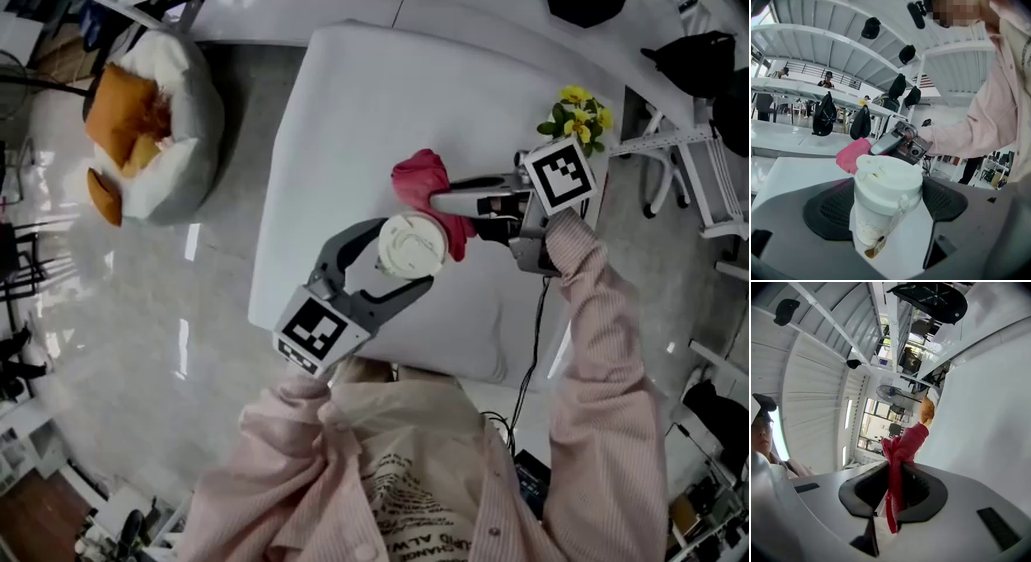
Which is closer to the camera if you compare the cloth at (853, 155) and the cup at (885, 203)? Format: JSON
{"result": "cup"}

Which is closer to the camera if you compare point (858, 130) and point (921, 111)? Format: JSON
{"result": "point (858, 130)"}

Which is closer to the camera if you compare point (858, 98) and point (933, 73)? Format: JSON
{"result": "point (858, 98)"}

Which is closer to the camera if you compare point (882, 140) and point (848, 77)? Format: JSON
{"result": "point (882, 140)"}

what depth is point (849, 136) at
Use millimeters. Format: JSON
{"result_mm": 1050}

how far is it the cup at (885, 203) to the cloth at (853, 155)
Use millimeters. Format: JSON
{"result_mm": 98}

